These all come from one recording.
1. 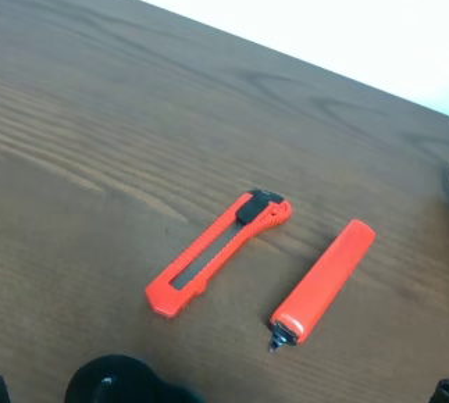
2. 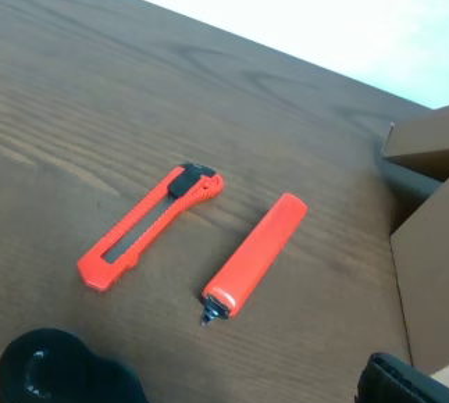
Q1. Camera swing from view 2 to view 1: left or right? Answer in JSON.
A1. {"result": "left"}

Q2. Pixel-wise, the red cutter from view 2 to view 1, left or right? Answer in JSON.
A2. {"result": "right"}

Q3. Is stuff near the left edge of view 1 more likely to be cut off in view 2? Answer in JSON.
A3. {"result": "yes"}

